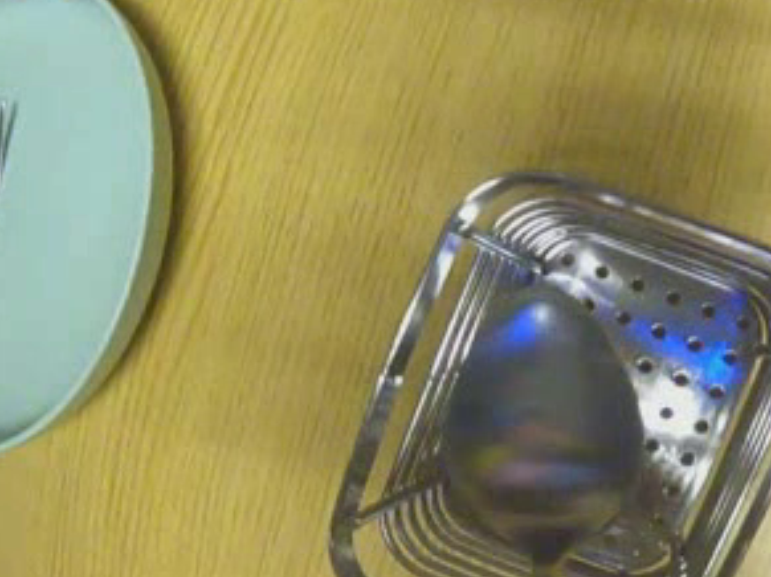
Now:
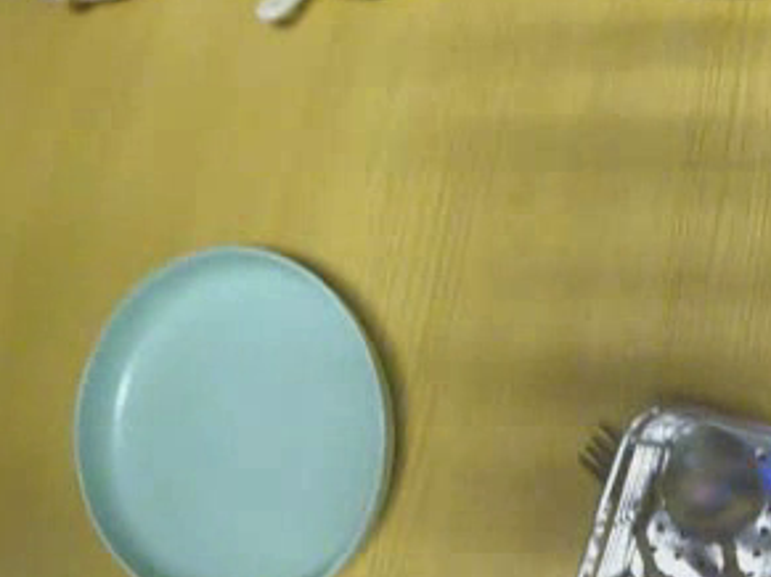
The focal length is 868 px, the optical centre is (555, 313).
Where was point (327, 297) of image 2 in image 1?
[118, 31]
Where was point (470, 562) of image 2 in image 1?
[244, 422]
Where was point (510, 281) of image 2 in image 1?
[351, 29]
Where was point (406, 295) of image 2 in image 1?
[217, 34]
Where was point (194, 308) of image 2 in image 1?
out of view
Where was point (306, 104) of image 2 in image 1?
out of view
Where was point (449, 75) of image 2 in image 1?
out of view
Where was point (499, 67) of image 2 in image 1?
out of view
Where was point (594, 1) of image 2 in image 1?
out of view
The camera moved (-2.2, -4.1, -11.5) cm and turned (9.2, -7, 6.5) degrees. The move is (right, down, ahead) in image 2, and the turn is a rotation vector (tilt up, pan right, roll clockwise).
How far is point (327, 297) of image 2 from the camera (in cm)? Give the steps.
In image 1: (118, 31)
Lens distortion: too large to triangulate
Depth: about 41.9 cm
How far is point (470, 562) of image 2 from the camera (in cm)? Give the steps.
In image 1: (244, 422)
Lens distortion: too large to triangulate
Depth: about 38.8 cm
